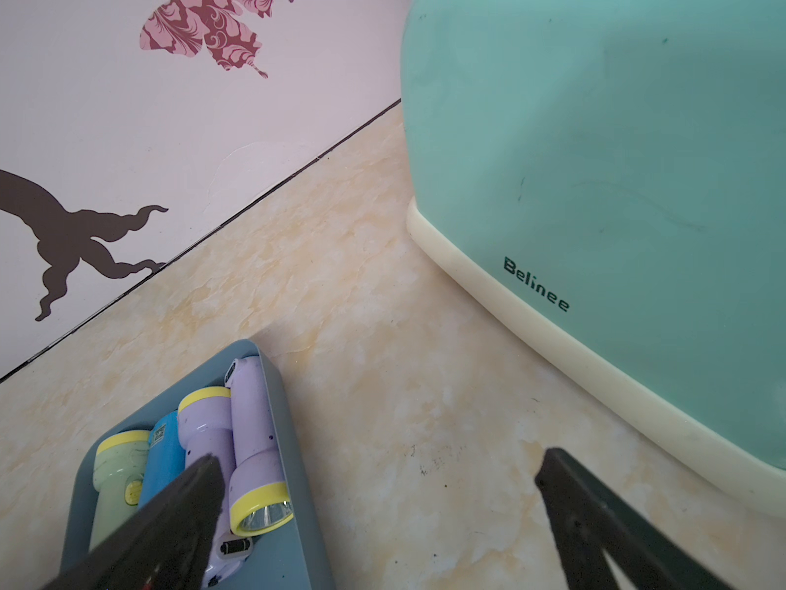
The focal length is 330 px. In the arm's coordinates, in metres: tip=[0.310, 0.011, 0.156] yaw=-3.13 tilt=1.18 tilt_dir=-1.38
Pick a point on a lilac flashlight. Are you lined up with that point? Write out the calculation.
Lilac flashlight: at (258, 492)
Spot straight below the gripper: (478, 526)
Offset right in the image ≈ -0.130 m
Offset up in the image ≈ 0.017 m
Image right, in the arm's axes = (cos(yaw), sin(yaw)) = (cos(-3.13), sin(-3.13)) = (-1.000, -0.012)
Image up, in the arm's axes = (-sin(yaw), cos(yaw)) = (0.012, -1.000)
Move = offset right × image right + offset up × image up = -0.130 × (-1.000, -0.012) + 0.017 × (0.012, -1.000) = (0.130, -0.015) m
Target = tip + move = (0.310, 0.011) + (0.130, -0.015) = (0.440, -0.004) m
Distance to move = √(0.130² + (-0.015)²) = 0.131 m
Lined up (within 0.02 m)? 0.131 ≥ 0.02, so no
